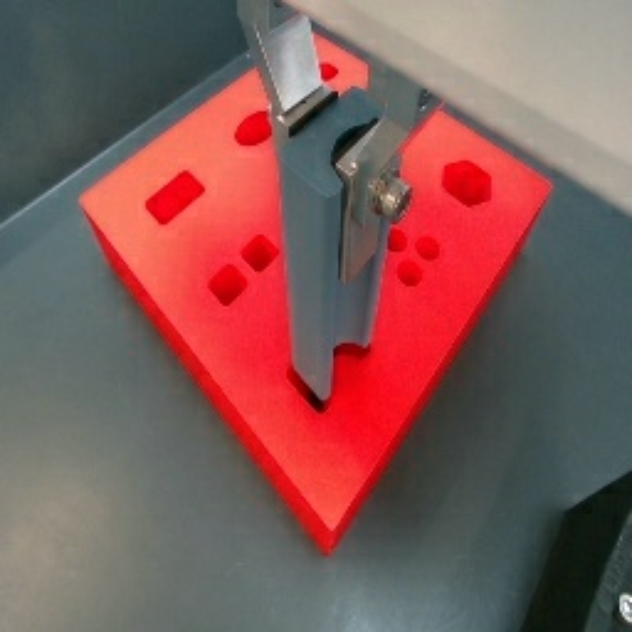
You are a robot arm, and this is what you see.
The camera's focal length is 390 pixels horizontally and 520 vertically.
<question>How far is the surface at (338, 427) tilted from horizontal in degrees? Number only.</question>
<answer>2</answer>
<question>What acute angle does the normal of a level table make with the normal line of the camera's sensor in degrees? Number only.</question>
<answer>35</answer>
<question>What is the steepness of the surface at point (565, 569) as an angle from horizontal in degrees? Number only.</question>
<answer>90</answer>
